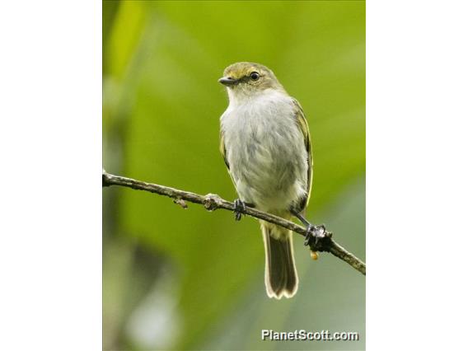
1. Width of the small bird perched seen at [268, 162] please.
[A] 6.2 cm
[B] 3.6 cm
[B]
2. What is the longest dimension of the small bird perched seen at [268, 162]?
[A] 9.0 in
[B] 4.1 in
[B]
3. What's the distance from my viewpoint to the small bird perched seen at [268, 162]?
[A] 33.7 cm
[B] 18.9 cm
[A]
